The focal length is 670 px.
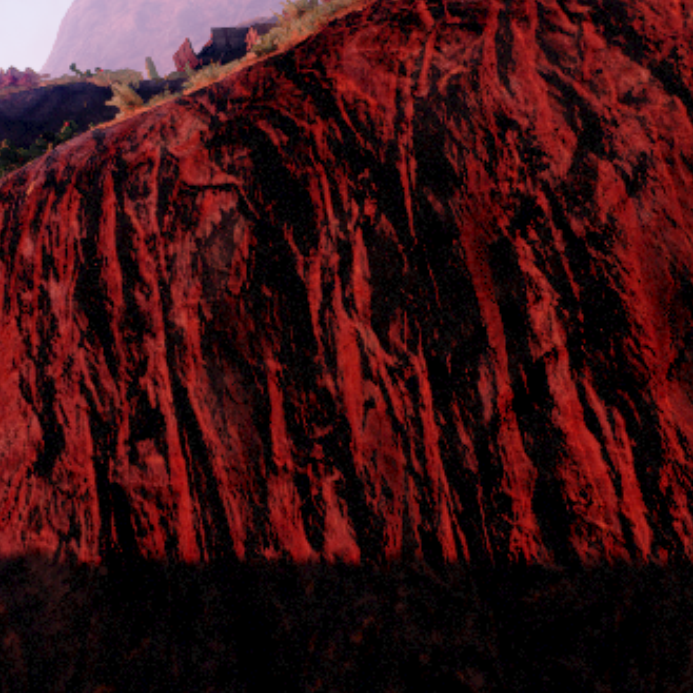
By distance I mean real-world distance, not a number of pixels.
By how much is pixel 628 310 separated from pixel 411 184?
1.40 m

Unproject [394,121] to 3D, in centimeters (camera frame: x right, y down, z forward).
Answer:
(30, -135, 404)

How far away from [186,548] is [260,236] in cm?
193

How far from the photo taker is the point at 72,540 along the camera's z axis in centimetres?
435

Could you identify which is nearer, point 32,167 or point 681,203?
point 681,203

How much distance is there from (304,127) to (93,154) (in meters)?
1.92

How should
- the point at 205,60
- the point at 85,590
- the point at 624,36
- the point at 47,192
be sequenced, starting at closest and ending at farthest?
the point at 624,36 → the point at 85,590 → the point at 47,192 → the point at 205,60

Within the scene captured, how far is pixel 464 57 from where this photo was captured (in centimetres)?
407

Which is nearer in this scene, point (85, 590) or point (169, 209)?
point (85, 590)

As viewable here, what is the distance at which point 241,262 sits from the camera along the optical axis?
424cm

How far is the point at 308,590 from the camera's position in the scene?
12.1 ft

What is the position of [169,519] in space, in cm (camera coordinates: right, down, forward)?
(-105, 104, 413)

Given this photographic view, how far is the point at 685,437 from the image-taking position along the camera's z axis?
10.1 feet

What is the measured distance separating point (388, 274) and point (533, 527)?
1.57 m

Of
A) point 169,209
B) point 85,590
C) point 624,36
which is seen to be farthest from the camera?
point 169,209

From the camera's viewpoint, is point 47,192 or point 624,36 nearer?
point 624,36

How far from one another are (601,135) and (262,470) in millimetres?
2669

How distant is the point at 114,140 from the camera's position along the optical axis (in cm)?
535

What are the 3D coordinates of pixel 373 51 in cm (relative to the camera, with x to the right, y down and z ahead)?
(20, -196, 451)

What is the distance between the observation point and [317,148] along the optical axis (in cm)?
429

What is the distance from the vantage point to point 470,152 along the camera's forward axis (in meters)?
3.81

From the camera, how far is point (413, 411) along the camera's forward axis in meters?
3.68

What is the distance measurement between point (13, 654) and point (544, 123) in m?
4.40
